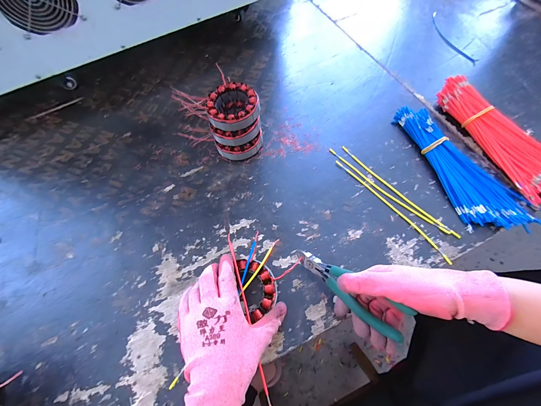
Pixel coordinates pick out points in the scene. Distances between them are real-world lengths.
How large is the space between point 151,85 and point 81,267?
424mm

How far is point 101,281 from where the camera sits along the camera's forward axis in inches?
14.66

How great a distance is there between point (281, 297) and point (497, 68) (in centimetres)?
64.3

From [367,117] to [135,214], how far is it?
0.460 meters

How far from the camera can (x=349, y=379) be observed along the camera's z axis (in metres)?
0.737

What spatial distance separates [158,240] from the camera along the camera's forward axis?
397 millimetres

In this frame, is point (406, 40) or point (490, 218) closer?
point (490, 218)

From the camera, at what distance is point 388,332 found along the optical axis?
0.273 m

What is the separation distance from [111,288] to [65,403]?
13.6cm

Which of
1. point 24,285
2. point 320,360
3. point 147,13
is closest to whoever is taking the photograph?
point 24,285

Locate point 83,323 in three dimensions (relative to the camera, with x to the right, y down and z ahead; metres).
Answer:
(-0.261, 0.168, 0.346)

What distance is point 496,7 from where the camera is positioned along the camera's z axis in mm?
627

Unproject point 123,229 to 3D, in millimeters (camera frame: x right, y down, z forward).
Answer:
(-242, 44, 409)

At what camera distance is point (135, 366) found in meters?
0.316

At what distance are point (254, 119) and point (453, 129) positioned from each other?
1.203 ft

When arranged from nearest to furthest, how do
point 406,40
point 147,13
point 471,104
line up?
point 471,104, point 147,13, point 406,40

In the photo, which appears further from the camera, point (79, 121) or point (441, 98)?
point (79, 121)

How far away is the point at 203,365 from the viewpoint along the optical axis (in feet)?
0.785

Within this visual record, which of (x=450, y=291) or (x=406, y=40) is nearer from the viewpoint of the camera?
(x=450, y=291)

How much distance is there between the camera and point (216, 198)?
0.429m

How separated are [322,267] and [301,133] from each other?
271 mm

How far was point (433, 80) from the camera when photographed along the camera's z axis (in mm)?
517

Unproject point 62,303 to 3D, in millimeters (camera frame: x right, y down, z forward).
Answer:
(-301, 145, 358)
